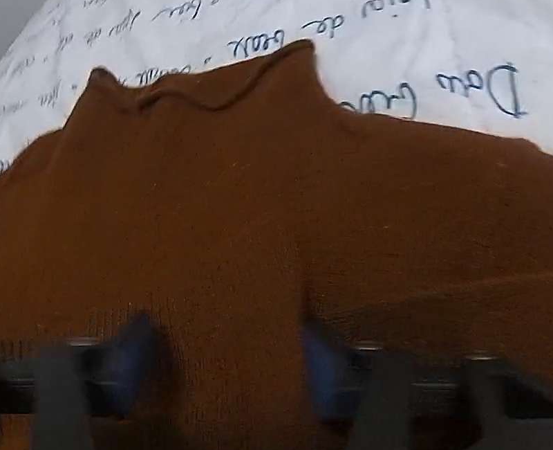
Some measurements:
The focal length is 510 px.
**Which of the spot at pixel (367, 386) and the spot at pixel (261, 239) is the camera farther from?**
The spot at pixel (261, 239), by depth.

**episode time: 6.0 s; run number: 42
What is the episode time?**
6.0 s

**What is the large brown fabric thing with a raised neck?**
A knitted sweater

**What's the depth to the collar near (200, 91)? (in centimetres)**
Somewhere near 25.7 centimetres.

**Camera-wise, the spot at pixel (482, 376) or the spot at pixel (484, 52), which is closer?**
The spot at pixel (482, 376) is closest.

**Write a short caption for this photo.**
Gripper over a brown sweater on a white cloth with writing

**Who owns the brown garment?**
The photo doesn't show who owns it, so I can't tell.

